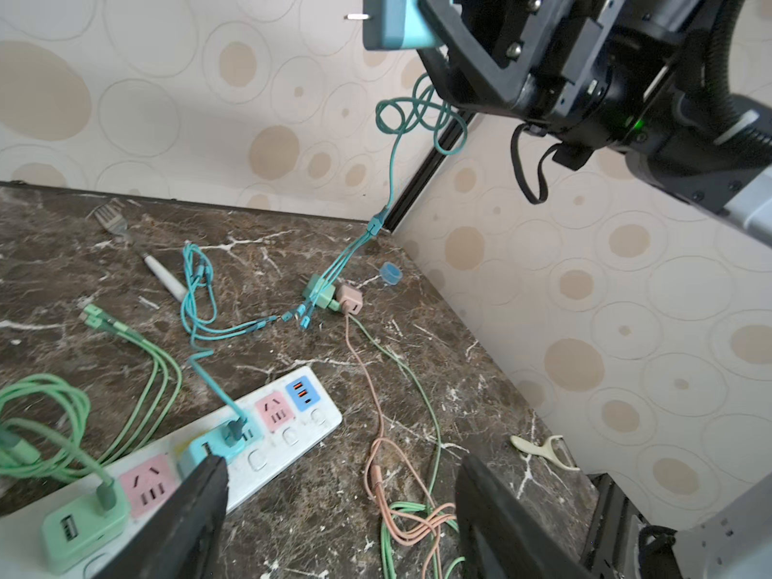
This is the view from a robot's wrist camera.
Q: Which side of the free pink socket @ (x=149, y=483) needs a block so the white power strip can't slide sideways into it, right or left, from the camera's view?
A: Left.
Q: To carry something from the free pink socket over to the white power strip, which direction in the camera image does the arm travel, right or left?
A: Left.
